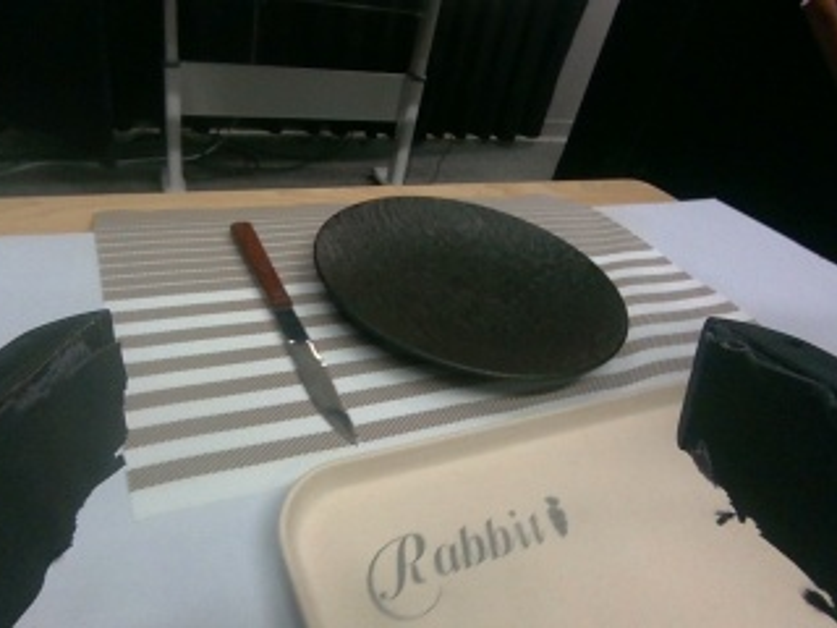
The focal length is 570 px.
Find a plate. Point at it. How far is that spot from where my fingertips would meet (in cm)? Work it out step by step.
Where the fingertips would meet: pixel (396, 352), depth ≈ 11.4 cm
Plate: pixel (456, 281), depth ≈ 39.2 cm
Ahead = object depth - fingertip depth = 39.2 - 11.4 = 27.8 cm
Right of the fingertips ≈ 6.5 cm
Down from the fingertips ≈ -3.1 cm
Total distance = √(ahead² + right² + down²) = √(27.8² + 6.5² + (-3.1)²) = 28.7 cm
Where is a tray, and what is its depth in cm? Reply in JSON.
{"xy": [545, 519], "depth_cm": 25.3}
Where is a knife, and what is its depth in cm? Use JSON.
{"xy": [315, 378], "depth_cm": 30.2}
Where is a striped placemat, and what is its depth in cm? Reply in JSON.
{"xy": [231, 435], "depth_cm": 26.7}
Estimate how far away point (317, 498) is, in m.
0.241
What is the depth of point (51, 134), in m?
1.618
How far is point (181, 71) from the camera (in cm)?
158.9
